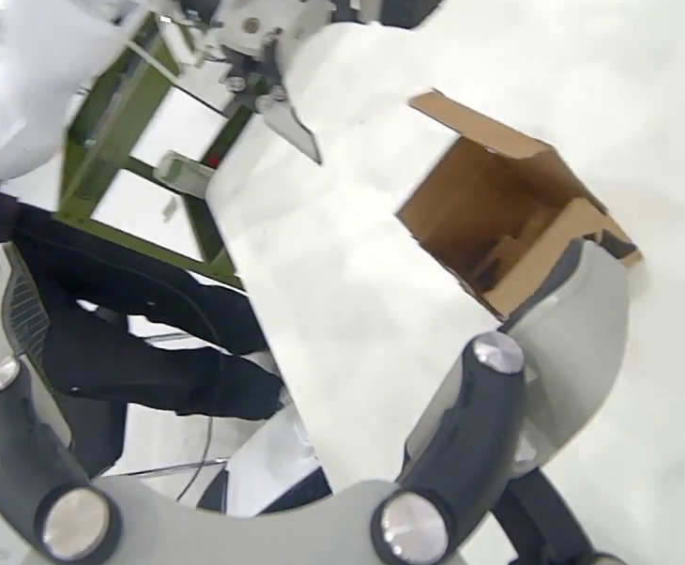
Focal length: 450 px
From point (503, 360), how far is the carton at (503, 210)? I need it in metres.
0.261 m.

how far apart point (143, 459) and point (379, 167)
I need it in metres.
1.582 m.

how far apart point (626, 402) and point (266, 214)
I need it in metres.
0.447 m.

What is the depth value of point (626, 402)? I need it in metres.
0.301 m.

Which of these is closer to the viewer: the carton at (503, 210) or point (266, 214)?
The carton at (503, 210).

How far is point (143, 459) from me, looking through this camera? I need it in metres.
1.632 m.

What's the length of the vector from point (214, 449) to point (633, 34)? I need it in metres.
1.389 m.

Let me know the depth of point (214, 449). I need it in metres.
1.380 m.

